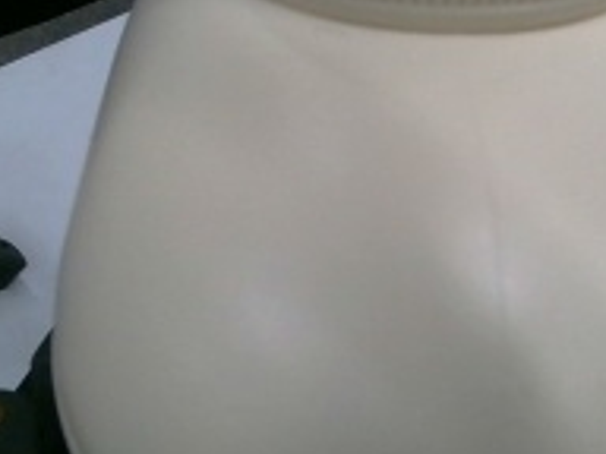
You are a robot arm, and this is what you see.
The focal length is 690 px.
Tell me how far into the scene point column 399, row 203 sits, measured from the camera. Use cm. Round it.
6 cm

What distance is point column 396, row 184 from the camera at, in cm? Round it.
6 cm

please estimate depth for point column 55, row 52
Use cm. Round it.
39 cm

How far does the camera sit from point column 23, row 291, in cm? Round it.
29 cm

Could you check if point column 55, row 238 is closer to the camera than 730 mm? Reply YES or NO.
YES

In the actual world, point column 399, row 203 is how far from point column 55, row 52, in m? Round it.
0.38 m

